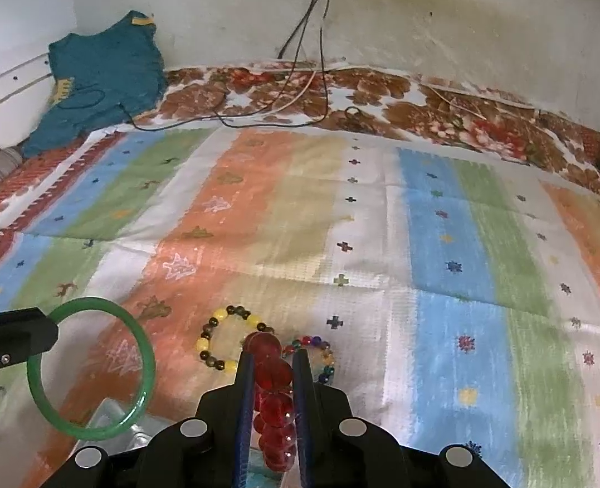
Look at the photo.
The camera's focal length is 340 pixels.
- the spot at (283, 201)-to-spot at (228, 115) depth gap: 26.3 cm.
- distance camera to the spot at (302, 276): 38.2 cm.
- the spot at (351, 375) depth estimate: 29.0 cm.
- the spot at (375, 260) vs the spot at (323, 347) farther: The spot at (375, 260).
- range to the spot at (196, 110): 79.7 cm.
